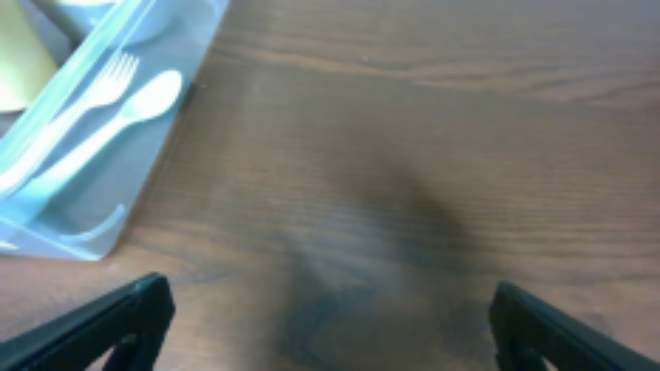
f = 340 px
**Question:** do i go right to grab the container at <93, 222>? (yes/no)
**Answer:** no

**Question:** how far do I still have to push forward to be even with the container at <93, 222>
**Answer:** 0.104 m

